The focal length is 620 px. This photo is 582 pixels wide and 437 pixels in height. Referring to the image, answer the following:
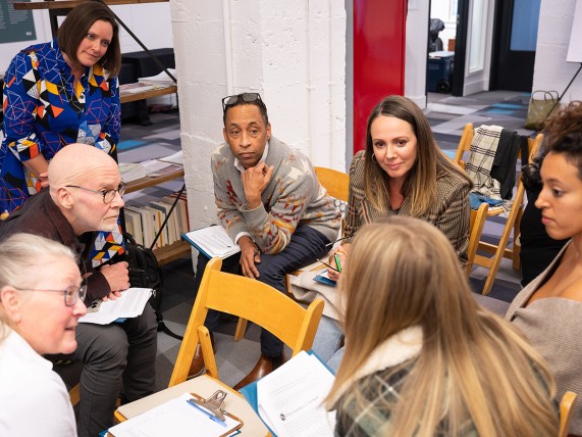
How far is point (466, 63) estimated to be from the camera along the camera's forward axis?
977 cm

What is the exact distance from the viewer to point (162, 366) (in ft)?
10.5

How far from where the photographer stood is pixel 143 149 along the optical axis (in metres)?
7.31

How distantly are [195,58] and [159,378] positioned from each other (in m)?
1.80

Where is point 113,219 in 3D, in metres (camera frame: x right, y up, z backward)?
(-0.68, 0.00, -2.34)

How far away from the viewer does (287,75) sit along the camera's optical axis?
3.45m

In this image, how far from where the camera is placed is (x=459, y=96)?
32.6 feet

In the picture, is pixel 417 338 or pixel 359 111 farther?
pixel 359 111

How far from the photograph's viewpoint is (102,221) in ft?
7.59

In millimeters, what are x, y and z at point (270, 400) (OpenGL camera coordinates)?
(-60, -529, -1798)

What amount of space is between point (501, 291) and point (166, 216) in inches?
85.5

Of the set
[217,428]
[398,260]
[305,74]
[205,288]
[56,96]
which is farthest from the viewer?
[305,74]

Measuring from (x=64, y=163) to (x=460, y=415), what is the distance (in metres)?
1.66

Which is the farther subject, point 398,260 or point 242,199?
point 242,199

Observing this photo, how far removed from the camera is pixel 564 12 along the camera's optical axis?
25.2 ft

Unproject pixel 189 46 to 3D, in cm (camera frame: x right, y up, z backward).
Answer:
(-59, 100, -357)

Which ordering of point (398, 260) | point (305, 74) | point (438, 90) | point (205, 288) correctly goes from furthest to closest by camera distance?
point (438, 90)
point (305, 74)
point (205, 288)
point (398, 260)

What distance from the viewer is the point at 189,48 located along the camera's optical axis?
3576mm

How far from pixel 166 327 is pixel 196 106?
131cm

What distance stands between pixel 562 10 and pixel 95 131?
6582 mm

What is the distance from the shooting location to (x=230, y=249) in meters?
3.00

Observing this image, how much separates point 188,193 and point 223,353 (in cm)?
113

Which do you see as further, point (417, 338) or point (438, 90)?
point (438, 90)
